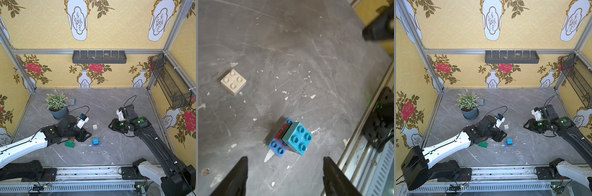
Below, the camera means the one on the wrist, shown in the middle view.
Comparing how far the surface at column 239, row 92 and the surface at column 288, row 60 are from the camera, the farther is the surface at column 288, row 60.
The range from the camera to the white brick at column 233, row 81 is 210mm.
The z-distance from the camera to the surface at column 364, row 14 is 536mm.
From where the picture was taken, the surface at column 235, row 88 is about 207mm away.
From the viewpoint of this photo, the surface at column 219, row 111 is 207mm away.
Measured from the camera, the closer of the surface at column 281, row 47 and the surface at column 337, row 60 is the surface at column 281, row 47.
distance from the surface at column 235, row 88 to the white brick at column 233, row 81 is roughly 14mm
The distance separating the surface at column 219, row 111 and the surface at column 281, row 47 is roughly 192mm.
